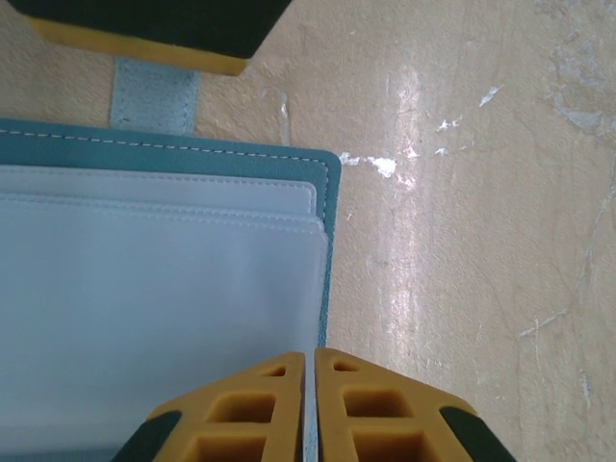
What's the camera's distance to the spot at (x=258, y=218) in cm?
10.2 cm.
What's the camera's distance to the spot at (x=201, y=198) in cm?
10.0 cm.
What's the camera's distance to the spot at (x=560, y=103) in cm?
13.0 cm.
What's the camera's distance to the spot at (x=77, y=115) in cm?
9.8 cm.
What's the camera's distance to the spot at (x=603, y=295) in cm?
13.6 cm.
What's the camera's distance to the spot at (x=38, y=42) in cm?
9.6 cm.
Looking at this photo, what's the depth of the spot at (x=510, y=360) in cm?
12.9 cm.
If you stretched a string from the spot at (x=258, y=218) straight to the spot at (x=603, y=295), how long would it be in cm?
13.0 cm.
